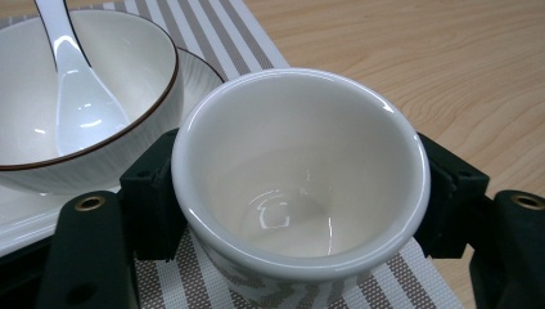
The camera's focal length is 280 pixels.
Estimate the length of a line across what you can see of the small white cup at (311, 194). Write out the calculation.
True span ~ 7.0 cm
Edge pixels: (230, 81), (368, 273)
Apparent span = sqrt((368 - 230)**2 + (273 - 81)**2) = 236 px
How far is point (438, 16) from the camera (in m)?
0.334
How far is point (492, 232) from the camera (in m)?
0.068
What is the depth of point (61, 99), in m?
0.166
